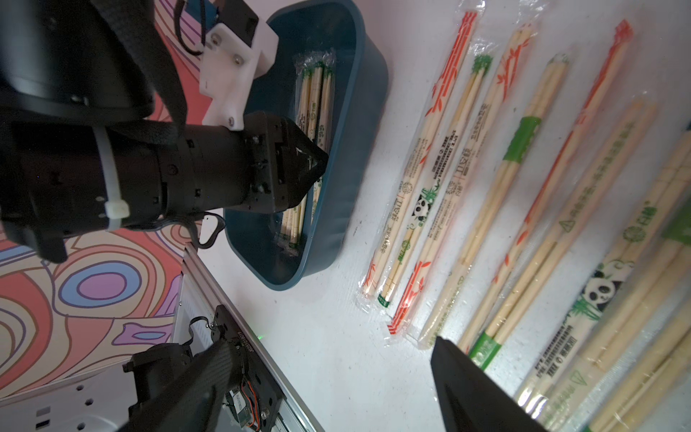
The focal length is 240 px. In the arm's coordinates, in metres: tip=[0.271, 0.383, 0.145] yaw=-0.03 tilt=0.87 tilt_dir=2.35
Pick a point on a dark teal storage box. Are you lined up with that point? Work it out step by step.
Dark teal storage box: pixel (317, 24)
Going straight down, the gripper lands at: (439, 299)
Gap right in the image ≈ -0.085 m
Gap up in the image ≈ 0.227 m
Image right, in the arm's axes = (cos(yaw), sin(yaw)) = (cos(-0.03), sin(-0.03)) = (1.000, -0.030)
Image up, in the arm's axes = (-sin(yaw), cos(yaw)) = (0.030, 1.000)
Move = gap right * image right + gap up * image up = -0.085 * (1.000, -0.030) + 0.227 * (0.030, 1.000) = (-0.078, 0.230) m
Target = tip + move = (0.271, 0.383) + (-0.078, 0.230) = (0.193, 0.613) m
Length of the move = sqrt((-0.078)^2 + 0.230^2) = 0.243 m
Lined up (within 0.02 m)? 0.243 >= 0.02, so no
